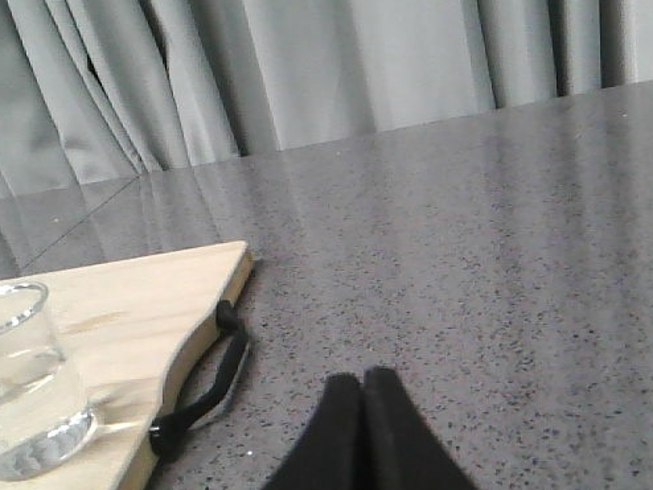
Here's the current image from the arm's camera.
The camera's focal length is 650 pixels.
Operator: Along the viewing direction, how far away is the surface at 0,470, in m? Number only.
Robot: 0.249
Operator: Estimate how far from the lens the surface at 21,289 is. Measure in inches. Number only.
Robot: 10.6
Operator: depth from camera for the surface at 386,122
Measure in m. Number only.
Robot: 0.737
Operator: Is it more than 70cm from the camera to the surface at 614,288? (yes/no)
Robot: No.
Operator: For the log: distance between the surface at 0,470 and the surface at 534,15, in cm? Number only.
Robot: 62.2
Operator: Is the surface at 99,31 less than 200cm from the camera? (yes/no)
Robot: Yes.
